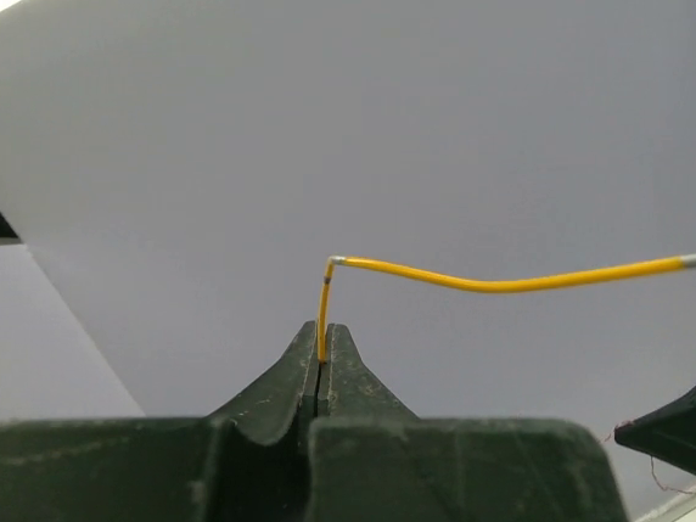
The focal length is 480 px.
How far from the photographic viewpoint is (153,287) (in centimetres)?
67.8

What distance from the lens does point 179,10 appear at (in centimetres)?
60.5

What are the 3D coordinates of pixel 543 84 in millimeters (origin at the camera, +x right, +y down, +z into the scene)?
(285, -257, 702)

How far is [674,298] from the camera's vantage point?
78.9cm

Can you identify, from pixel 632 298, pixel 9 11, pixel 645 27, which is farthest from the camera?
pixel 632 298

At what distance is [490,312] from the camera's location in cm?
75.3

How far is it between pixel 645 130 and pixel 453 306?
0.40m

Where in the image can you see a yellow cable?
[499,282]

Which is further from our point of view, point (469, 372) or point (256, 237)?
point (469, 372)

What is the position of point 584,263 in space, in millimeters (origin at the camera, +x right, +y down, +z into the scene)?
(380, 4, 763)

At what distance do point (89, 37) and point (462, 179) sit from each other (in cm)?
53.0

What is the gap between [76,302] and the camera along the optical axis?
66.7cm

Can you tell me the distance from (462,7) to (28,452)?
2.450 ft

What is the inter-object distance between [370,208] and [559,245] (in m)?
0.31

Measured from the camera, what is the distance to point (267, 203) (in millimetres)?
677

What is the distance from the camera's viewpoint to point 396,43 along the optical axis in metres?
0.66

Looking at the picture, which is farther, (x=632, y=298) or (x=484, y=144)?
(x=632, y=298)

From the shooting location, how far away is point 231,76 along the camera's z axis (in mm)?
633
